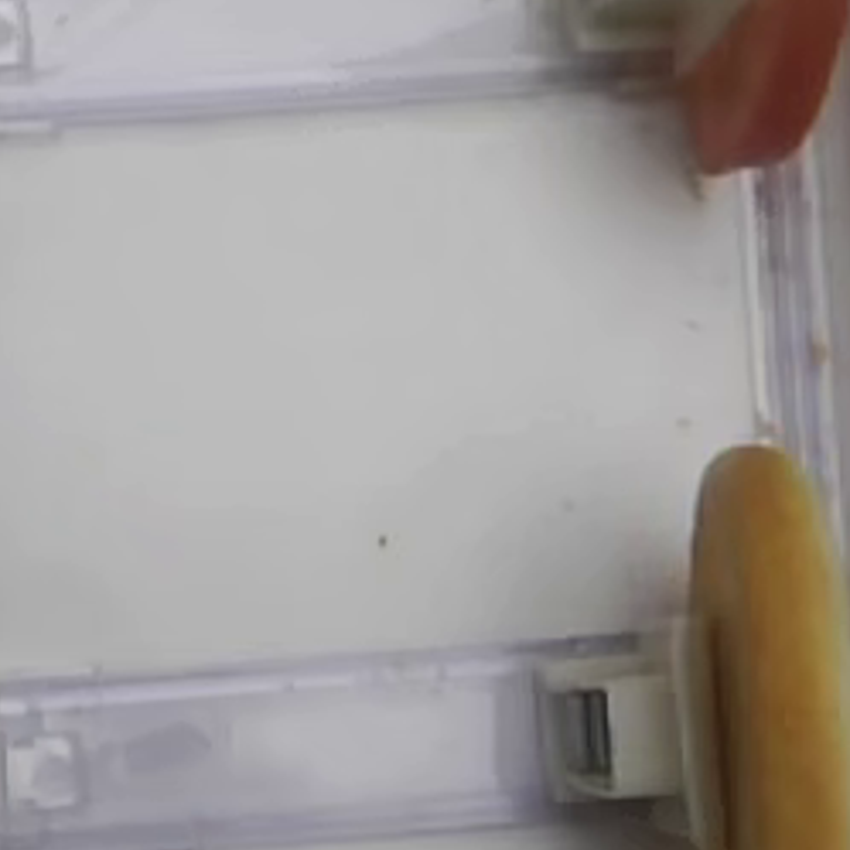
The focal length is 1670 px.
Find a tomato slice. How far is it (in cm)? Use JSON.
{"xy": [756, 87], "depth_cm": 27.6}
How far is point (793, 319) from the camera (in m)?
0.32
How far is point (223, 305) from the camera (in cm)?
32.0
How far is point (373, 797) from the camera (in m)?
0.32
